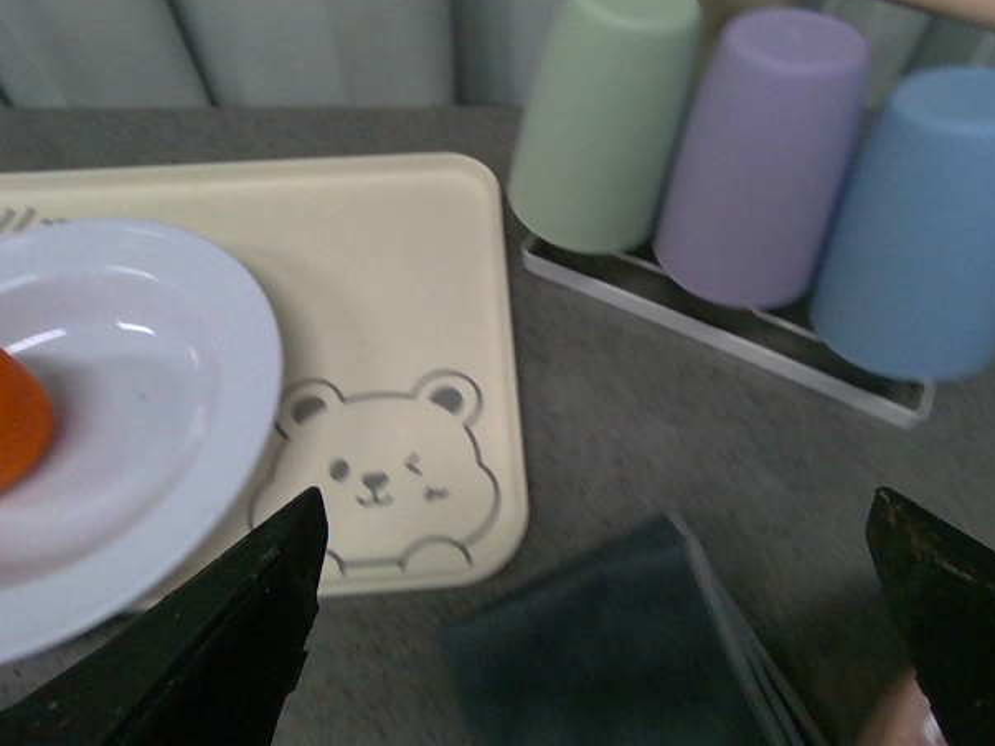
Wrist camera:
In the approach direction, what's the distance between the fingertips and the orange at 27,423? No need to be exact.
=> 0.16 meters
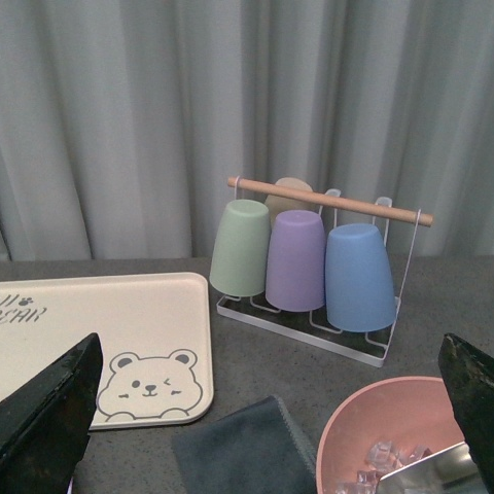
In the approach direction, what's the distance between the fingertips and the pink bowl at 403,411? No need to be exact.
=> 0.16 meters
